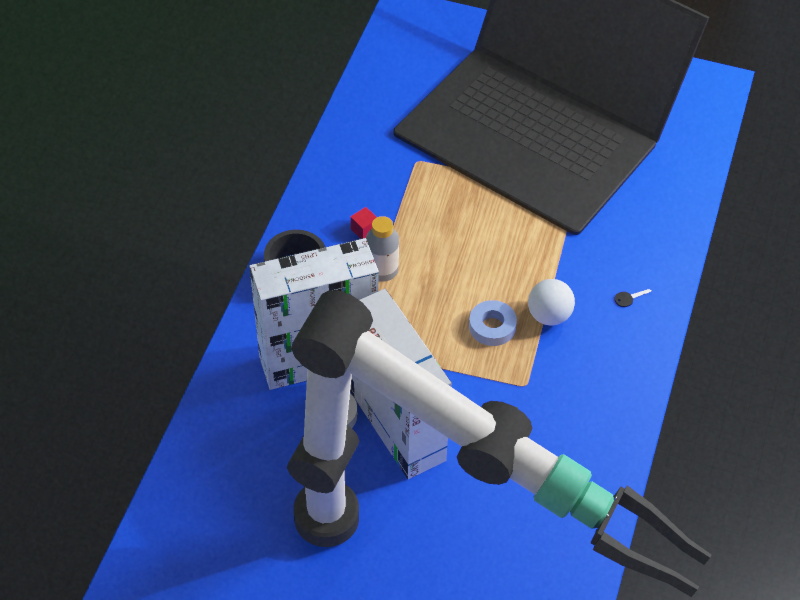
Q: Compute the depth of the surface at [443, 163] in camera coordinates. Give it in cm. Write numbers in words.
A: Two hundred thirty-eight centimetres
Q: how far is the ball at [551, 302] from the cube at [362, 222] in real life
Give it in cm. Write numbers in words.
A: Thirty-two centimetres
Q: Find the distance between the ball at [551, 302] and the camera. Give it in cm. Write numbers in words.
A: Two hundred fourteen centimetres
Q: How far away from the viewer does the key at [628, 298] sit? Give it in cm. Write numbers in words.
A: Two hundred twenty-two centimetres
Q: how far apart the key at [628, 298] and the surface at [514, 468]
Give it in cm. Write numbers in words.
A: Fifty-eight centimetres
Q: Are the camera and the cube at [362, 222] separated by more than 100 centimetres? True or false?
A: True
Q: In this photo, does the surface at [596, 129] lie less than 600 centimetres from the point the shot was taken from? True or false?
A: True
